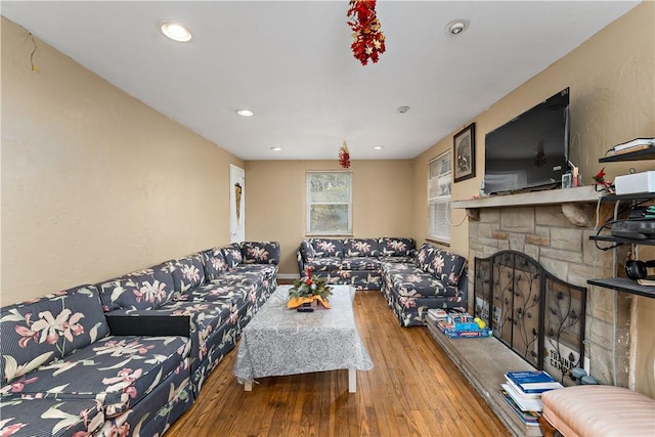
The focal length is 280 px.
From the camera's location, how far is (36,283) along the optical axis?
1.82m

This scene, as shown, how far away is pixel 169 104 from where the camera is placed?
2.88m

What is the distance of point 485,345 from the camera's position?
2484 millimetres

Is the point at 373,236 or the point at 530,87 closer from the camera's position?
the point at 530,87

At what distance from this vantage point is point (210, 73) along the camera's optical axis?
7.30 ft

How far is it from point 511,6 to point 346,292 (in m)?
2.62

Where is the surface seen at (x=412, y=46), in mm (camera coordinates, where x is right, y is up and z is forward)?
(558, 1122, 1855)

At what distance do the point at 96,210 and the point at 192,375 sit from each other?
1.50 m

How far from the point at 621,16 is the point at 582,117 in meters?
0.54

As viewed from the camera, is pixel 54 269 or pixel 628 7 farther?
pixel 54 269

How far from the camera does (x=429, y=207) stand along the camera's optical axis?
195 inches

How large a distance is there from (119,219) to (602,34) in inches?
148

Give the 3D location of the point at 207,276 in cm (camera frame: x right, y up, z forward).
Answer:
(-152, -74, 360)

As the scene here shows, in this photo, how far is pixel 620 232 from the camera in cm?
137

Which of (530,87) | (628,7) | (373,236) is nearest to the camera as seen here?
(628,7)

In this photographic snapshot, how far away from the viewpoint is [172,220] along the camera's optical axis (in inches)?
131

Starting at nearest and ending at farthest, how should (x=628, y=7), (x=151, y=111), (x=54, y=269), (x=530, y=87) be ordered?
(x=628, y=7) → (x=54, y=269) → (x=530, y=87) → (x=151, y=111)

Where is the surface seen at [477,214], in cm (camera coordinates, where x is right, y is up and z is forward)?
(157, 4, 298)

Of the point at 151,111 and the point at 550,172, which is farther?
the point at 151,111

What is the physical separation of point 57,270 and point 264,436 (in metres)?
1.78

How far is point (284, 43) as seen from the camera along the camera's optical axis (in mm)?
1827

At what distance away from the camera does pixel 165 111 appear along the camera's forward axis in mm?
3061

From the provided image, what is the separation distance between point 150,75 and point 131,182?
1.00 m
